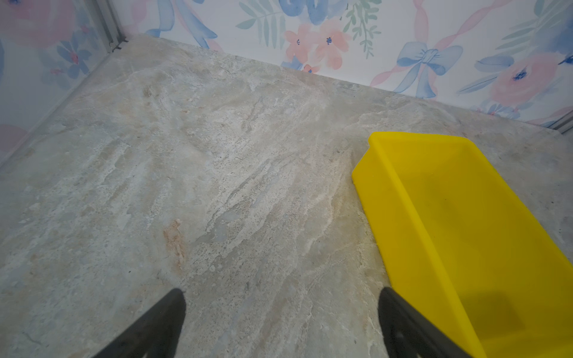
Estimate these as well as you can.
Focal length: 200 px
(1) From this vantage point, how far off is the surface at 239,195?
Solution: Roughly 26.3 centimeters.
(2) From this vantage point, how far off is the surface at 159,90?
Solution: Roughly 33.8 centimeters.
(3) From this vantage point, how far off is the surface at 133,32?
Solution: Roughly 42.9 centimeters.
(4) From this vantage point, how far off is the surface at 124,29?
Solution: Roughly 42.4 centimeters.
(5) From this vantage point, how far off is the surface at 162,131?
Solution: Roughly 29.5 centimeters.
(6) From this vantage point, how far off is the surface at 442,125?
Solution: Roughly 44.9 centimeters.
